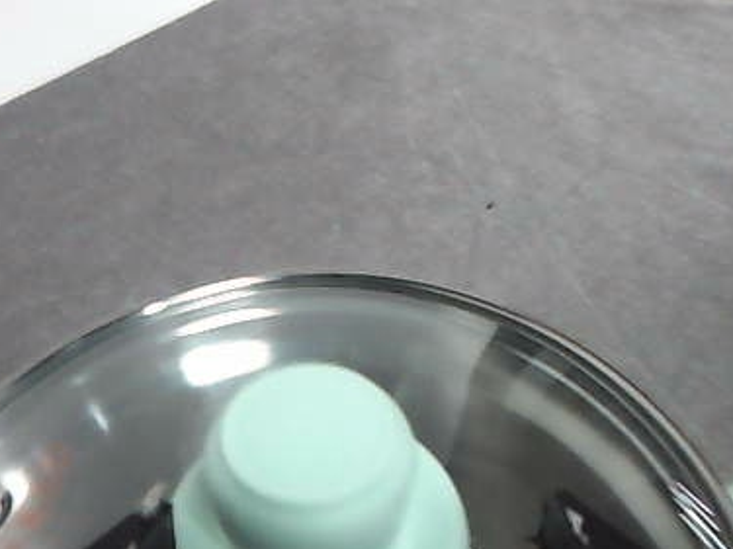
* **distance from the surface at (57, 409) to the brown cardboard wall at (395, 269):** No brown cardboard wall in view.
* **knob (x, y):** (313, 516)
